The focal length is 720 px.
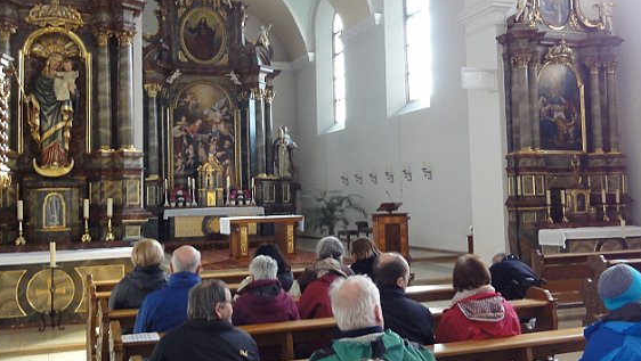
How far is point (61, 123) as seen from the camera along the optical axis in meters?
9.38

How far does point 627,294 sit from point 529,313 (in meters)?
1.89

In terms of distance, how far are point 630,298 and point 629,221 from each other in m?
9.34

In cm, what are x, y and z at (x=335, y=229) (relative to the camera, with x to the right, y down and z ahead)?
(38, 122, 1797)

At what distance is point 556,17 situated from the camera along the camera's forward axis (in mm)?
11414

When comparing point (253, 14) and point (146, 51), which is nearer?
point (146, 51)

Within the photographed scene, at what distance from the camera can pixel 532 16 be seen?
36.0 ft

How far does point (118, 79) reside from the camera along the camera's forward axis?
9641 mm

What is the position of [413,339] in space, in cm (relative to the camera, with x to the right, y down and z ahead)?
(50, 87, 395)

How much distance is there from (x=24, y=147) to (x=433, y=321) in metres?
6.47

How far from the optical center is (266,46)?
17.7m

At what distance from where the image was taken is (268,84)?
1782 cm

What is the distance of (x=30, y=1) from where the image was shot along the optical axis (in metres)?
9.24

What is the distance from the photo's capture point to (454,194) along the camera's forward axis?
1389 centimetres

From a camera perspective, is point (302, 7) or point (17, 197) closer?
point (17, 197)

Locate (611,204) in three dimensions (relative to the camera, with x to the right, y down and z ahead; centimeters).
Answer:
(463, 38, 1156)

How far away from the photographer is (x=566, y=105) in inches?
454

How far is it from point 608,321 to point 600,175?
903cm

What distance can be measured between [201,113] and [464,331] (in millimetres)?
14199

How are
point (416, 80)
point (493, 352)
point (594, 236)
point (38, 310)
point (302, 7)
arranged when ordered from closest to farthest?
1. point (493, 352)
2. point (38, 310)
3. point (594, 236)
4. point (416, 80)
5. point (302, 7)

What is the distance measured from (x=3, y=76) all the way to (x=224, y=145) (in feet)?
39.5

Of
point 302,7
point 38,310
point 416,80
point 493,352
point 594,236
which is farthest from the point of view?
point 302,7
